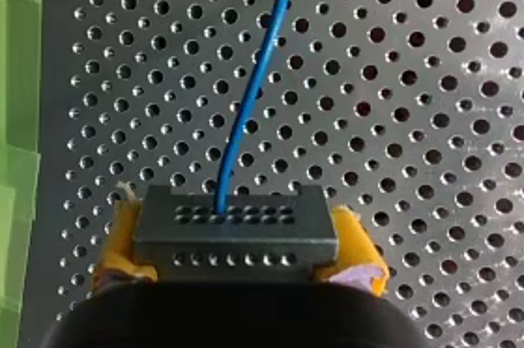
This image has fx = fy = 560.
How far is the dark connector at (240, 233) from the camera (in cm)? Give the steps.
Physical size ≈ 4.0 cm
Edges: (135, 233), (335, 233)
Apparent size = 335 − 135 = 200 px
Distance from the camera = focal length × physical size ÷ apparent size = 560 × 4.0 ÷ 200 = 11.2 cm
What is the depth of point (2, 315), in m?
0.390
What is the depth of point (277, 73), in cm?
31.8
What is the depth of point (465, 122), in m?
0.298
